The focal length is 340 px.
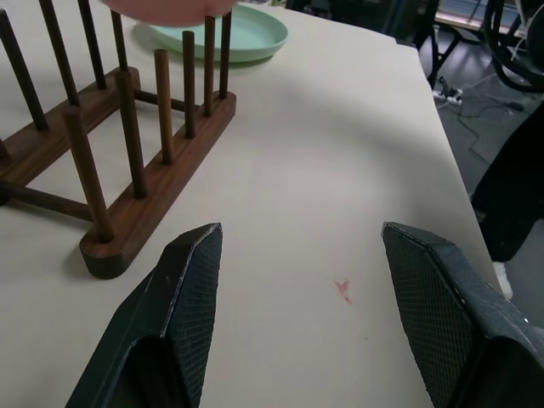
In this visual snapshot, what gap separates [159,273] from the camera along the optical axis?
73mm

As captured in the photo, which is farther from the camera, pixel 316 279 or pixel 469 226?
pixel 469 226

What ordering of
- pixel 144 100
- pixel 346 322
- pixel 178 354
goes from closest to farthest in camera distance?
pixel 178 354, pixel 346 322, pixel 144 100

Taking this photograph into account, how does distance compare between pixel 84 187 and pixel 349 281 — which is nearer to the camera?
pixel 84 187

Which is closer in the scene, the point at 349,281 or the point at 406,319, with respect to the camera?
the point at 406,319

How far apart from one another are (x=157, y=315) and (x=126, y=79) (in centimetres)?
13.6

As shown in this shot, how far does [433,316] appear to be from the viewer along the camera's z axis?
0.238 feet

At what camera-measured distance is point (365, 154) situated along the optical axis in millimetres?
325

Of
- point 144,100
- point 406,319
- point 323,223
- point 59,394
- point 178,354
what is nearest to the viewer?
point 178,354

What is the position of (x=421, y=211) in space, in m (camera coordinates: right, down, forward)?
(0.123, 0.004, 0.278)

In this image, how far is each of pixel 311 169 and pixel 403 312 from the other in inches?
8.24

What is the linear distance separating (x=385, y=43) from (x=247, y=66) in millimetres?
329

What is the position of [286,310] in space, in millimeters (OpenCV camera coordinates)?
(8, 60, 192)

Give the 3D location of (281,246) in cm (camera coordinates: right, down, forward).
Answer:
(0.6, 2.8, 22.5)

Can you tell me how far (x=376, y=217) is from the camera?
26.2cm

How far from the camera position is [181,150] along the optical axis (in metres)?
0.25

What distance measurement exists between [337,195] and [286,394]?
0.16 meters

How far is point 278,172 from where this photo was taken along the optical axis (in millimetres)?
281

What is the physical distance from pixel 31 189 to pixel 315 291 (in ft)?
0.62

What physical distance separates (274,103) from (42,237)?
0.26m

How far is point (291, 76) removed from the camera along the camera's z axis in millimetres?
424

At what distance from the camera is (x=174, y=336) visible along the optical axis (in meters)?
0.06

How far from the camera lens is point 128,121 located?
17.3cm
